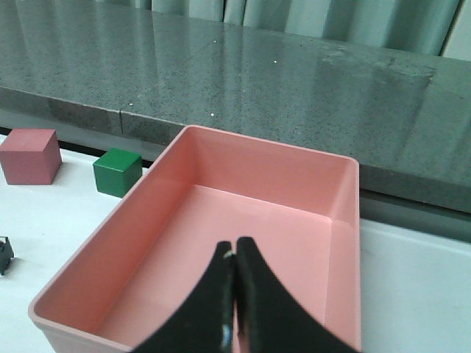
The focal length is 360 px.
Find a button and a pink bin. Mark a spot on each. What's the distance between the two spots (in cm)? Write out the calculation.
Button: pixel (4, 256), depth ≈ 39.4 cm
Pink bin: pixel (346, 220), depth ≈ 41.7 cm
Offset across the image ≈ 38.0 cm
Depth offset = 41.7 - 39.4 = 2.3 cm
Distance = √(offset across the image² + depth offset²) = √(38.0² + 2.3²) = 38.1 cm
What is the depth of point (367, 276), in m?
0.438
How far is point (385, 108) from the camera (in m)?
0.632
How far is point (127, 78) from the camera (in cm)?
63.6
